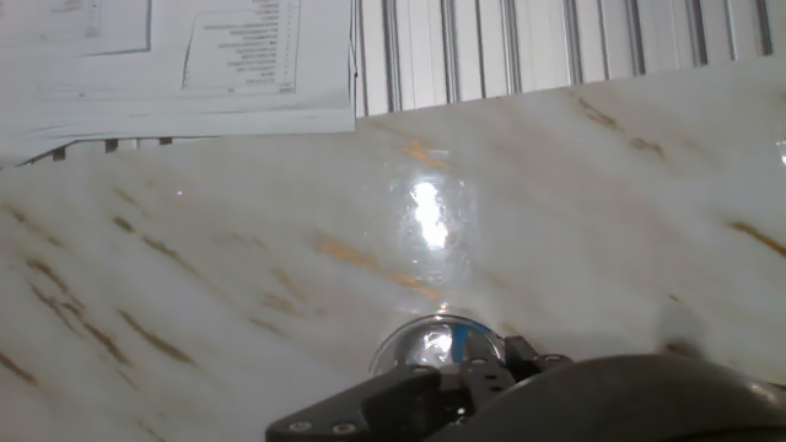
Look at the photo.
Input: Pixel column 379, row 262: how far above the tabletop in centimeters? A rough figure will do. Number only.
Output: 0
